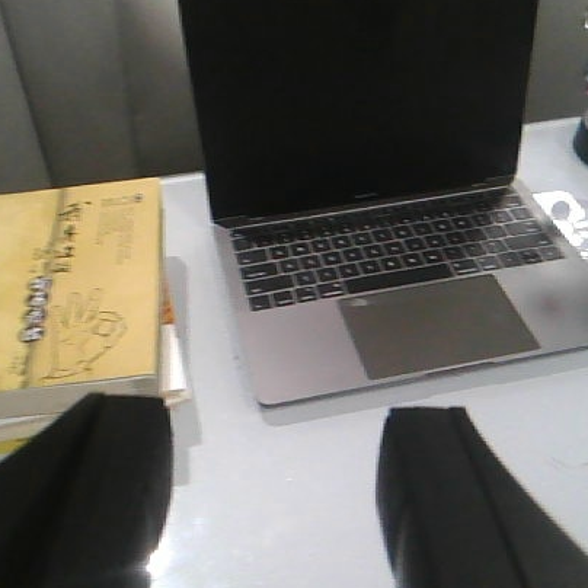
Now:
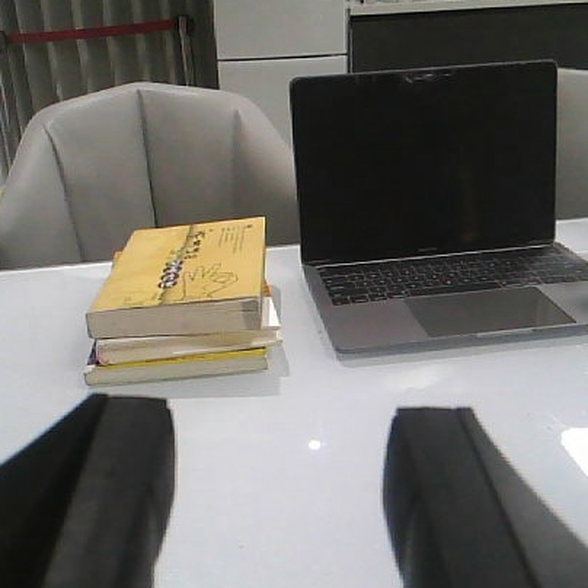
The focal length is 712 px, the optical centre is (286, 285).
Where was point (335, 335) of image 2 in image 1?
[255, 374]
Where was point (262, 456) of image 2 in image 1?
out of view
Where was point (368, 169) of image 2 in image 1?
[296, 105]
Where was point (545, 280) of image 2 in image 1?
[504, 259]
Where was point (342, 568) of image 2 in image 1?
out of view
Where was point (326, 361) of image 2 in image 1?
[247, 415]
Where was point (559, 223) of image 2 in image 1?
[522, 130]
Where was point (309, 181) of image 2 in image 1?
[217, 124]
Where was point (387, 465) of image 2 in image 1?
on the gripper
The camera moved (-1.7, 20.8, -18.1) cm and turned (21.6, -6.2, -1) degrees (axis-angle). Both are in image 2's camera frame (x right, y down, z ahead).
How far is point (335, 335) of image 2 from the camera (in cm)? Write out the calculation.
In image 1: (255, 374)
Lens distortion: small
Without the rotation = (255, 374) rotated by (-21.6, 6.2, 1) degrees = (330, 676)
Disparity in y = 676 - 335 = 341 px
Pixels from centre = 676 - 285 = 391 px
Depth = (focal length × move down - pixels from centre × move ahead) / disparity = (712 × 20.8 - 391 × (-18.1)) / 341 = (14809.6 - (-7077.1)) / 341 = 21886.7 / 341 = 64.2 cm
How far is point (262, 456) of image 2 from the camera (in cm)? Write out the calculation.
In image 1: out of view, so can't triangulate
Estimated depth ≈ 50.0 cm
